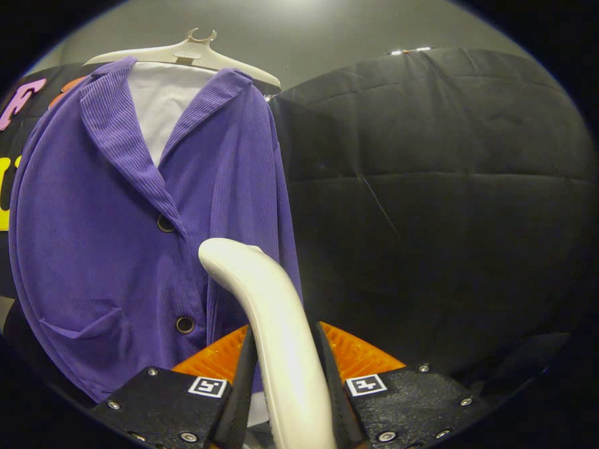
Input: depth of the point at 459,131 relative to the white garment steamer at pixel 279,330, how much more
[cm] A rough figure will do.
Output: About 32 cm further away.
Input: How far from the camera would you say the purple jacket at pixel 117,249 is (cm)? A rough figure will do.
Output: Depth: 16 cm.
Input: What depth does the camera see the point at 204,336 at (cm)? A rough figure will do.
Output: I'd estimate 20 cm.
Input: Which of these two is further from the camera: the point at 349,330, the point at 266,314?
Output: The point at 349,330, it's more distant.
